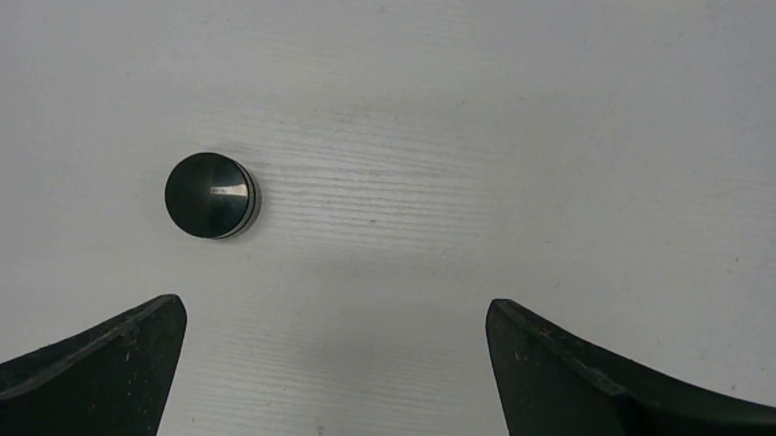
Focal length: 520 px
**For alignment with the small black pot near column 211, row 195, is a left correction of the hand required? Write 1 for yes and 0 for no.**
1

**depth from camera for the small black pot near column 211, row 195**
268 mm

